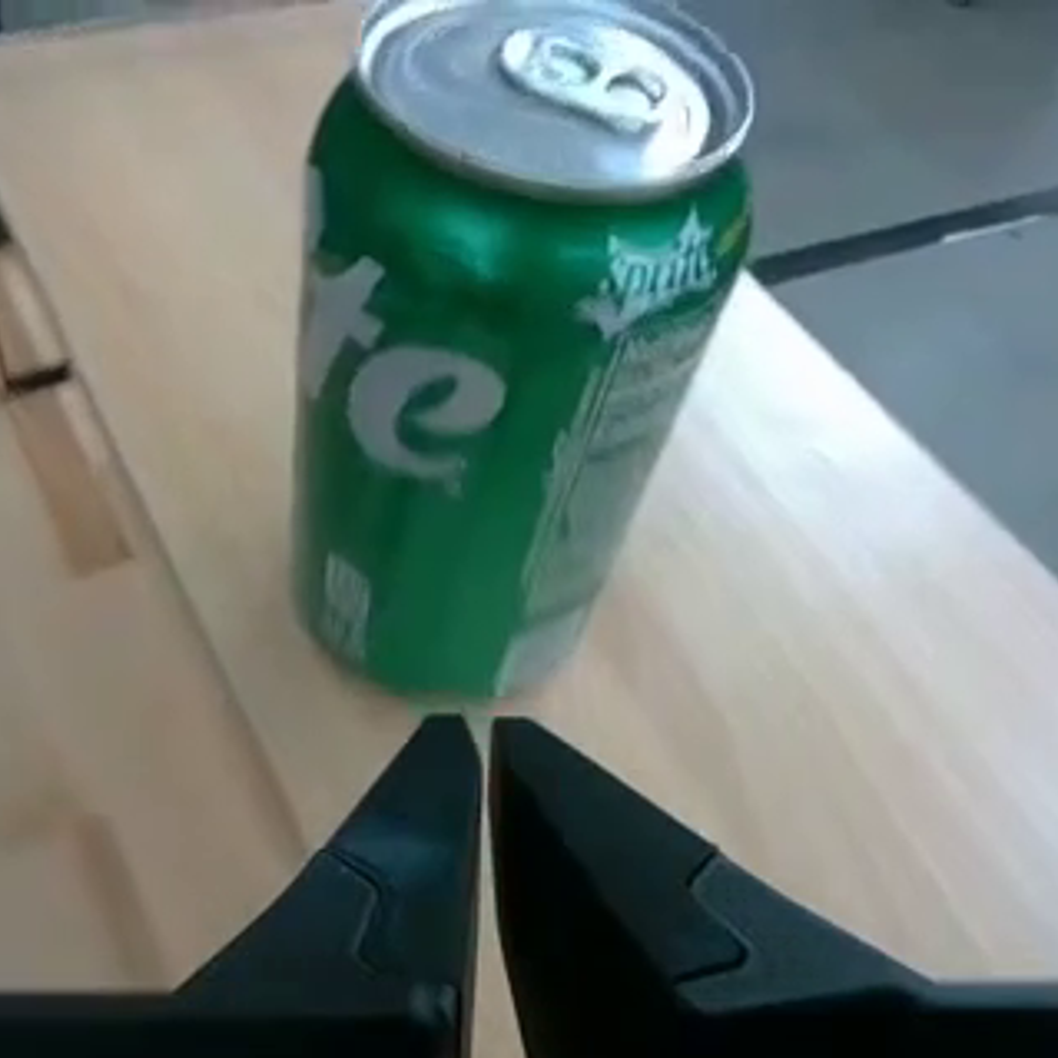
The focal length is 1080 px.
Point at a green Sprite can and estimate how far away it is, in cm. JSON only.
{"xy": [522, 167], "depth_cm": 14.1}
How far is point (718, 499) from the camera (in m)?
0.267
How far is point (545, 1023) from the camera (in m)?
0.083
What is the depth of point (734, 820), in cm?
21.6
